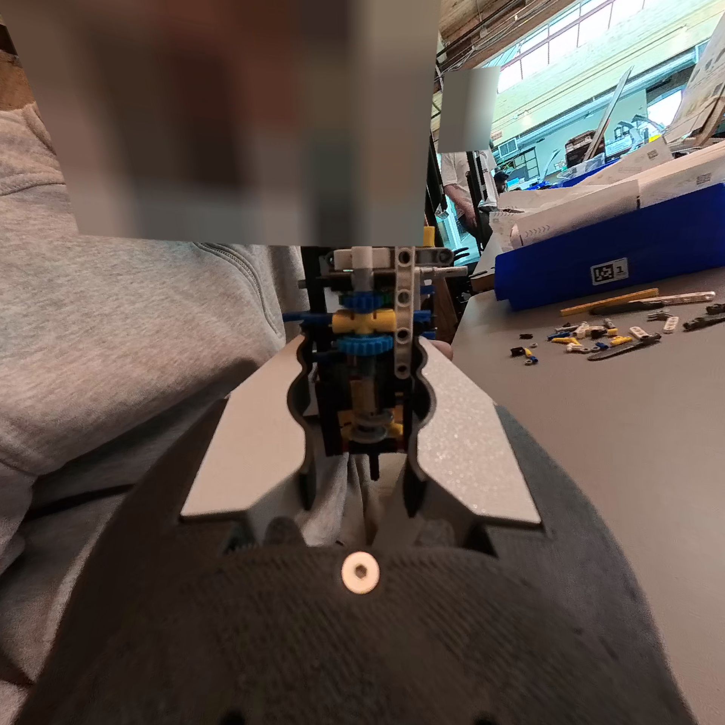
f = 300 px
shallower of the surface at [576, 278] and the surface at [565, 18]: The surface at [576, 278].
the surface at [718, 715] z-depth: 10.4 centimetres.
the surface at [667, 23] z-depth: 402.1 centimetres.
viewer distance to the surface at [318, 502]: 24.3 centimetres.
the surface at [555, 355] depth value: 34.8 centimetres.
the surface at [25, 319] distance from lens: 15.8 centimetres.
the surface at [318, 502] / the surface at [576, 278] distance: 47.9 centimetres.
